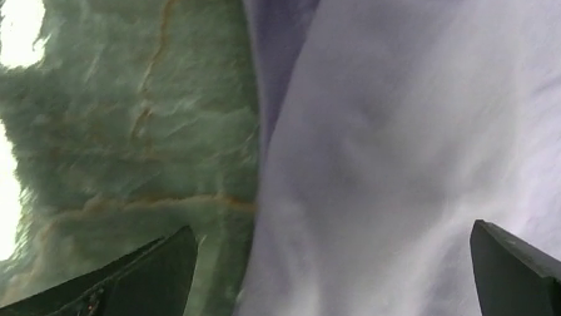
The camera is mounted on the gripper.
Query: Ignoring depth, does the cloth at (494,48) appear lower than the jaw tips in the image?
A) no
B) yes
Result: A
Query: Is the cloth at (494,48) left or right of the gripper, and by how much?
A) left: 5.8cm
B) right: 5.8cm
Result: B
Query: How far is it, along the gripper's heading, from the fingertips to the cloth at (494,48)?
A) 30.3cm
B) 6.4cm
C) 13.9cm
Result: B
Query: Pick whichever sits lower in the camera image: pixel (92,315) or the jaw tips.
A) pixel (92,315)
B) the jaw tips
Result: A
